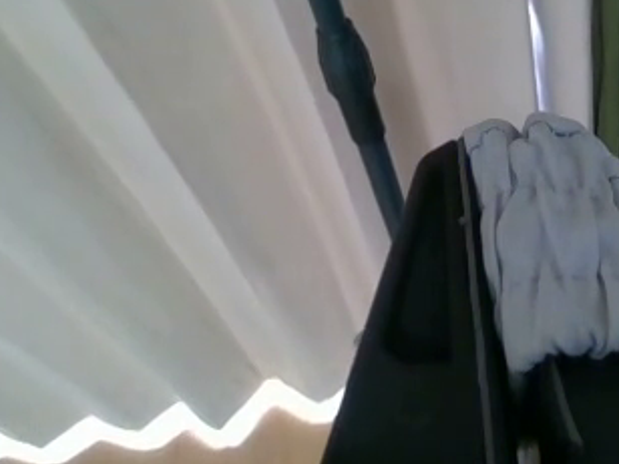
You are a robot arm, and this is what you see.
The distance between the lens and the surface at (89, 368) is 42.8 inches.
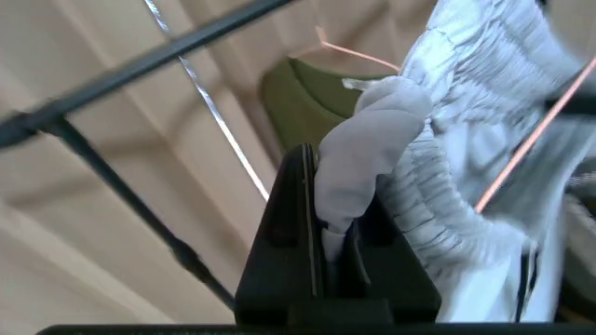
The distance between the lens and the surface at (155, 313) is 31.4 inches.
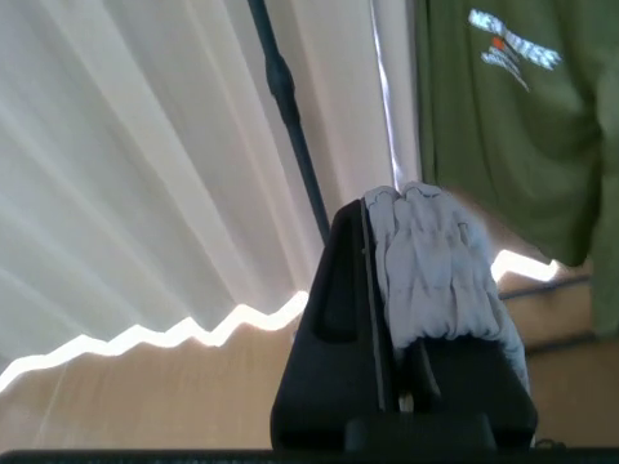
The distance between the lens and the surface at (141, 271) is 43.4 inches.
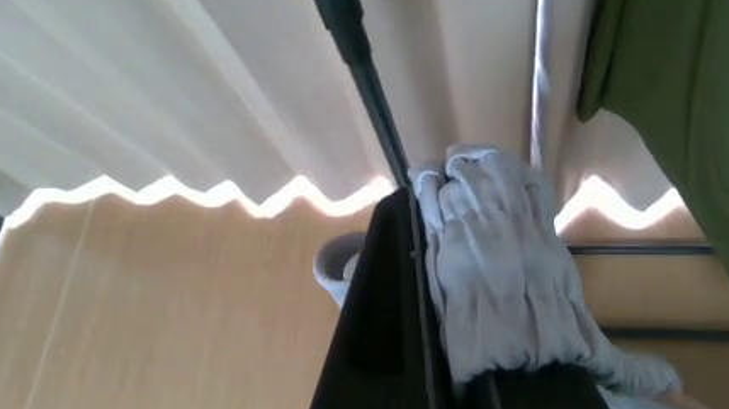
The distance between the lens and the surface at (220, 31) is 29.1 inches.
